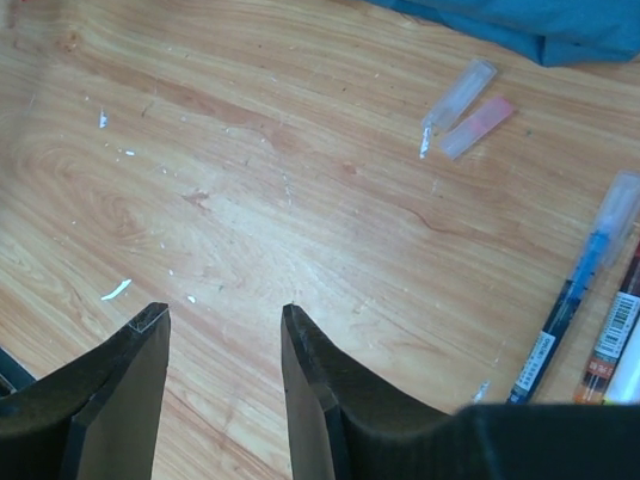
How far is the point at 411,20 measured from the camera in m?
0.307

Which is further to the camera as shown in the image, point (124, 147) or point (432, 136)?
point (124, 147)

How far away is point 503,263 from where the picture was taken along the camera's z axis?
28.3 centimetres

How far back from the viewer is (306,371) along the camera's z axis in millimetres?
93

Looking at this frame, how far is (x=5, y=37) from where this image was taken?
44.4cm

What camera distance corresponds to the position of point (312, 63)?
32.9cm

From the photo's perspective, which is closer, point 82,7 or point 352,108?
point 352,108

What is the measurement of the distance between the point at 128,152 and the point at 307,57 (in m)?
0.156

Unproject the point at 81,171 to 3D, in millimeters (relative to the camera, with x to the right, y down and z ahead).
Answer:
(-195, -57, 399)

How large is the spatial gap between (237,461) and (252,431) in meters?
0.024

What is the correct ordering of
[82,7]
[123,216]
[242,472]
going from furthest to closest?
[82,7] → [123,216] → [242,472]

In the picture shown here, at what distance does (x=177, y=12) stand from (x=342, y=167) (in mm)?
180

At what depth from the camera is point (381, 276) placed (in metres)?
0.306

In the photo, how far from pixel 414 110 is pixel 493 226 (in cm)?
7.8

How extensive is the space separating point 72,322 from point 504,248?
32.3cm

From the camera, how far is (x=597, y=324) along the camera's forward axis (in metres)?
0.267

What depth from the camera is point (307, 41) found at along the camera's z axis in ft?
1.086

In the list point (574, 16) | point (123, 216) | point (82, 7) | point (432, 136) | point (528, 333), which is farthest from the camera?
point (82, 7)

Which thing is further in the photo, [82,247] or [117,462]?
[82,247]

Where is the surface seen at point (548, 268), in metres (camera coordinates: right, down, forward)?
(0.113, 0.014, 0.276)

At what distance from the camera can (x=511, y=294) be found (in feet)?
0.921

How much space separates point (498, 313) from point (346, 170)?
116mm

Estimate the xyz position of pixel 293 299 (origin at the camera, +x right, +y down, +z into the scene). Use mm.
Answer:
(-18, 37, 325)
